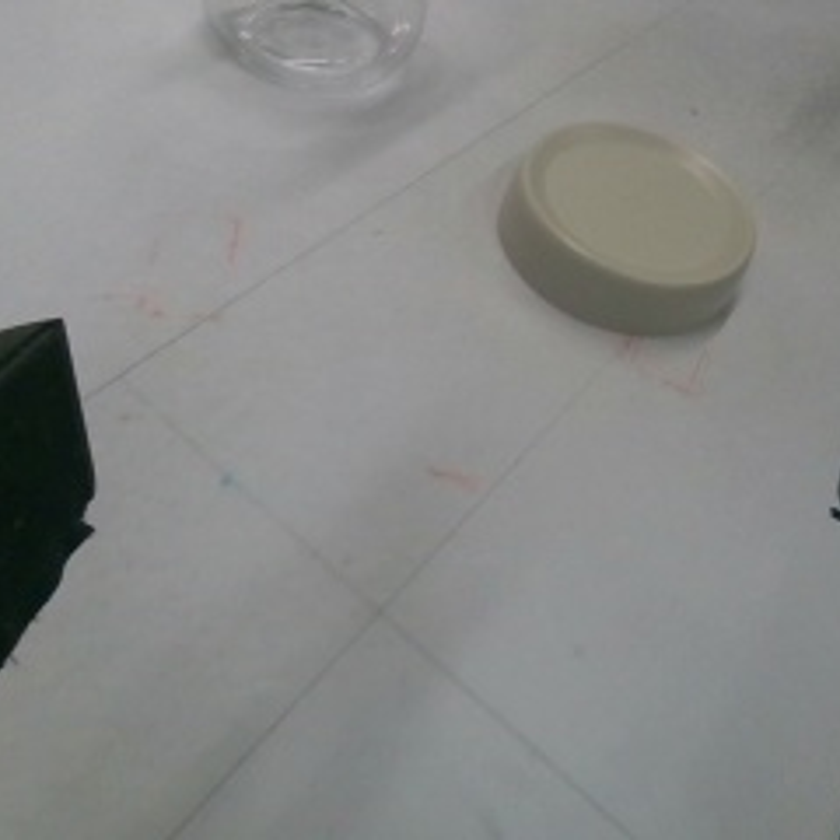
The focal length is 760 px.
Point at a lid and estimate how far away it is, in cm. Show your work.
Pixel: (624, 229)
Edge pixels: (514, 179), (740, 283)
Span in pixels = √((740 - 514)² + (283 - 179)²) = 249 px
Physical span ≈ 7.8 cm
Distance from the camera = focal length · physical span / span in pixels = 760 · 7.8 / 249 = 23.8 cm
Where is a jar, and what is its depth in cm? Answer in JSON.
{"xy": [316, 40], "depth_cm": 30.0}
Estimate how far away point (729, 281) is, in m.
0.238
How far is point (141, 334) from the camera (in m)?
0.207
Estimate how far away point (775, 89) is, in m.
0.343
